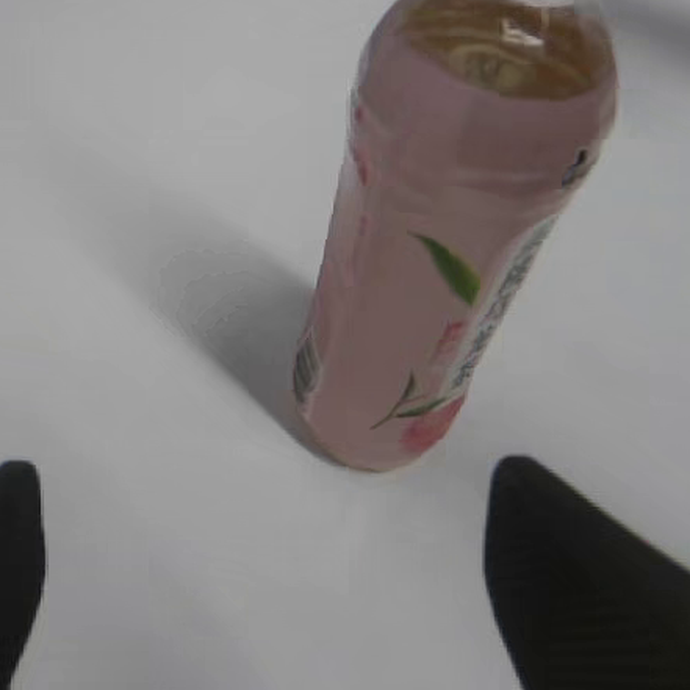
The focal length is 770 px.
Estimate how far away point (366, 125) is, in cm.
19.0
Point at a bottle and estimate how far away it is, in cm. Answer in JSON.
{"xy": [454, 237], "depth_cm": 19.4}
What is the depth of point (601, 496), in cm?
29.5
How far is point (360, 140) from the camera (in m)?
0.20
